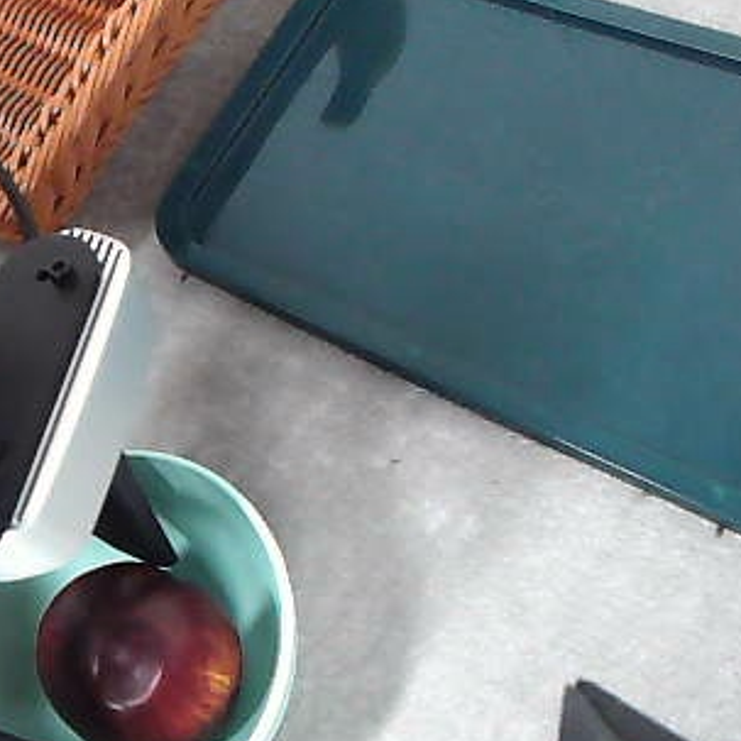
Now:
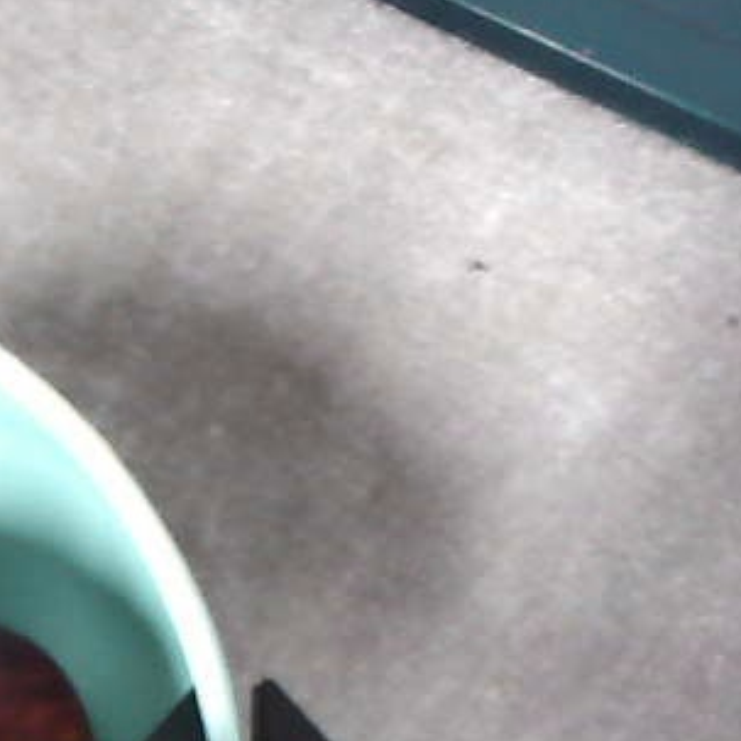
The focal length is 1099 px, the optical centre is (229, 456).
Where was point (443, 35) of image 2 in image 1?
[382, 369]
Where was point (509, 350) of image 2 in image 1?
[408, 494]
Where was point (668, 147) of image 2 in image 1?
[471, 415]
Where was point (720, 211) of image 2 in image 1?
[490, 439]
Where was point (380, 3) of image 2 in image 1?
[358, 357]
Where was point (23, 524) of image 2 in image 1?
[206, 556]
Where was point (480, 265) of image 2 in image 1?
[396, 460]
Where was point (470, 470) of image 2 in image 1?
[391, 542]
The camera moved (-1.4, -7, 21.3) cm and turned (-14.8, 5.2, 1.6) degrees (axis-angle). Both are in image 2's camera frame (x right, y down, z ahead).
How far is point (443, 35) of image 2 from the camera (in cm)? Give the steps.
In image 1: (382, 369)
Lens distortion: small
Without the rotation = (382, 369) rotated by (14.8, -5.2, -1.6) degrees = (280, 69)
Disparity in x = 280 − 443 = -163 px
Pixels from centre = 280 − 229 = 51 px
Depth = (focal length × move right − pixels from centre × move ahead) ÷ disparity = (1099 × (-1.4) − 51 × 21.3) ÷ (-163) = (-1538.6 − 1086.3) ÷ (-163) = -2624.9 ÷ (-163) = 16.1 cm
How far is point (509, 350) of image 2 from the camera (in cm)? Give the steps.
In image 1: (408, 494)
Lens distortion: small
Without the rotation = (408, 494) rotated by (14.8, -5.2, -1.6) degrees = (306, 203)
Disparity in x = 306 − 509 = -203 px
Pixels from centre = 306 − 229 = 77 px
Depth = (focal length × move right − pixels from centre × move ahead) ÷ disparity = (1099 × (-1.4) − 77 × 21.3) ÷ (-203) = (-1538.6 − 1640.1) ÷ (-203) = -3178.7 ÷ (-203) = 15.7 cm
